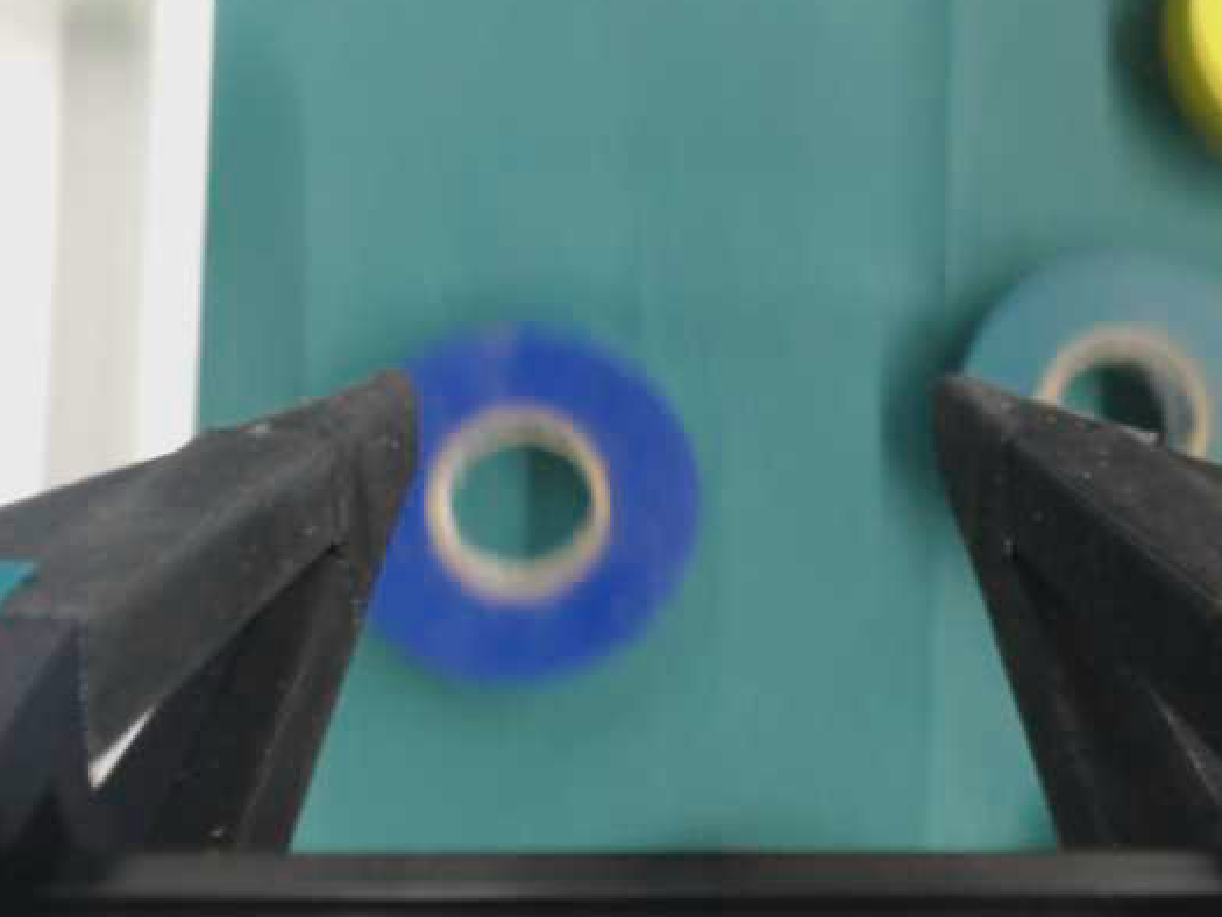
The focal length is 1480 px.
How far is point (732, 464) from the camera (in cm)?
32.5
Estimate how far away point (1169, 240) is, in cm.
33.4
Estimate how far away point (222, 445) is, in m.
0.131
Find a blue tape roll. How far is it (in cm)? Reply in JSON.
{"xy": [480, 615], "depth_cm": 30.2}
